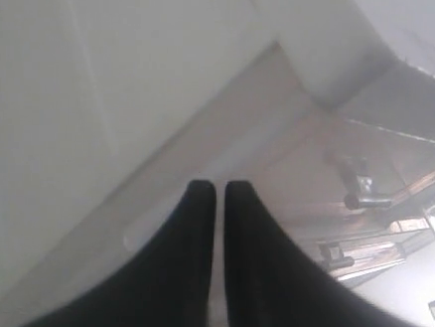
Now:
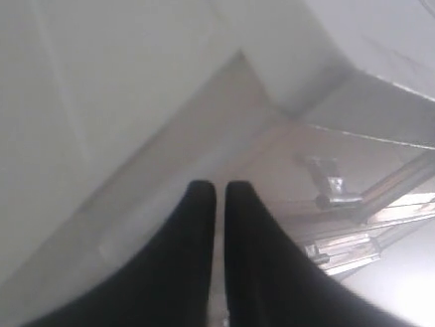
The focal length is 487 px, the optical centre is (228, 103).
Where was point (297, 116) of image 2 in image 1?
[333, 111]
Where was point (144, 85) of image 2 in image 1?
[174, 78]
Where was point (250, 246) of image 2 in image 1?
on the gripper
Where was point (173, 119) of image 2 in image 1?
[203, 112]
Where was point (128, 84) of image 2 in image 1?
[158, 77]
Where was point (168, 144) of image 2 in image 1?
[198, 138]
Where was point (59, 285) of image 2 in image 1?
[84, 278]
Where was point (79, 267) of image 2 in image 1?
[106, 261]
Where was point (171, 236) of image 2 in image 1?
on the gripper
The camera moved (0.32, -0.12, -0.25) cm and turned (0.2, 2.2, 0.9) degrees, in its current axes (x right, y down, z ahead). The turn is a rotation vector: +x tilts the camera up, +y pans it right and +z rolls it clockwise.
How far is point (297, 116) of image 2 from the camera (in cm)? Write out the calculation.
Same point in image 1: (333, 111)
Lens distortion: small
With the camera's turn undone = (333, 111) rotated by (-0.2, -2.2, -0.9) degrees = (314, 111)
Parallax in x = 314 - 297 = 17 px
Pixels from centre = 314 - 228 = 86 px
Depth = (focal length · move right - pixels from centre · move ahead) / parallax = (487 · 0.32 - 86 · (-0.25)) / 17 = (155.84 - (-21.5)) / 17 = 177.34 / 17 = 10.4 cm
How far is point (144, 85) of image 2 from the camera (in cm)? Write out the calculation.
Same point in image 1: (174, 78)
Lens distortion: small
With the camera's turn undone = (174, 78) rotated by (-0.2, -2.2, -0.9) degrees = (155, 81)
Parallax in x = 155 - 144 = 11 px
Pixels from centre = 155 - 228 = -73 px
Depth = (focal length · move right - pixels from centre · move ahead) / parallax = (487 · 0.32 - (-73) · (-0.25)) / 11 = (155.84 - 18.25) / 11 = 137.59 / 11 = 12.5 cm
